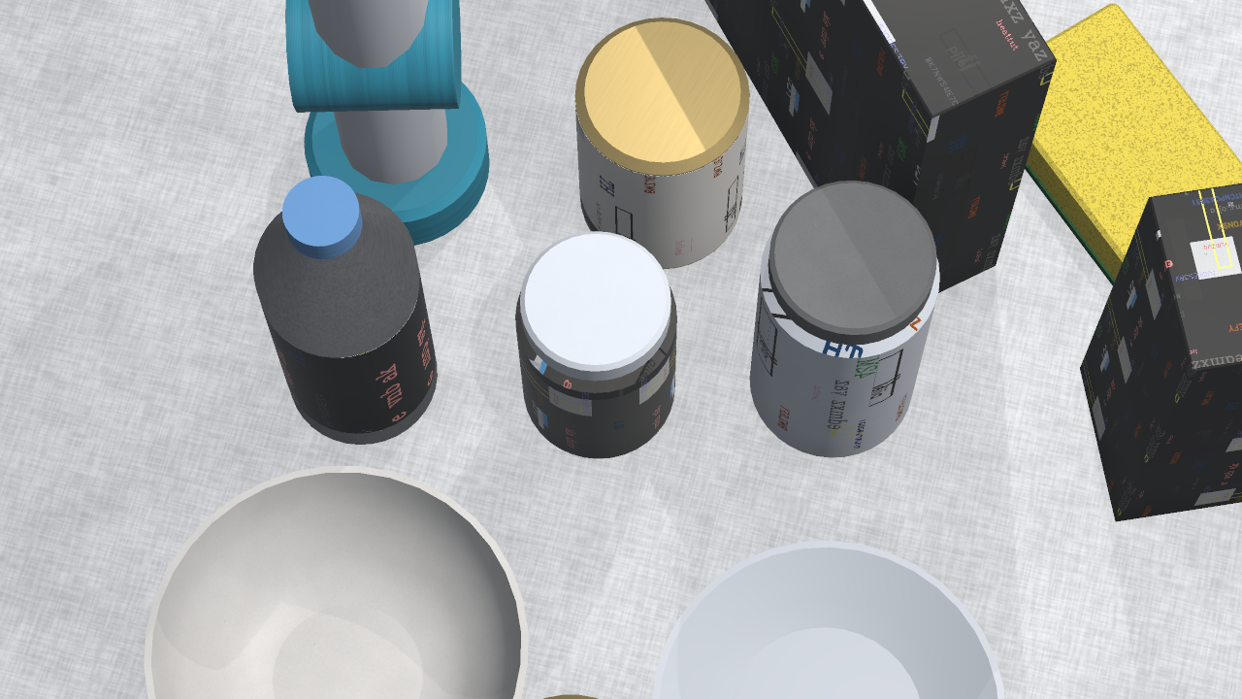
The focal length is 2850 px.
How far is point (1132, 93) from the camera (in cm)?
128.9
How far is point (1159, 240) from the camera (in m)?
1.094
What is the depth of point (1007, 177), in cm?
119.3
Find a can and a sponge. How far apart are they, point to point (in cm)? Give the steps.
Can: pixel (663, 138), depth ~ 119.6 cm
Sponge: pixel (1119, 136), depth ~ 128.2 cm
Gap in the image plane ~ 20.6 cm
Depth gap = 128.2 - 119.6 = 8.6 cm
Distance = sqrt(gap in the image plane**2 + depth gap**2) = sqrt(20.6**2 + 8.6**2) = 22.3 cm
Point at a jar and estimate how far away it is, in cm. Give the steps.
Position in the image: (597, 345)
Edges: (518, 345), (675, 345)
Span in the image = 675 - 518 = 157 px
True span ~ 6.5 cm
Depth = focal length * true span / span in the image = 2850 * 6.5 / 157 = 118.0 cm
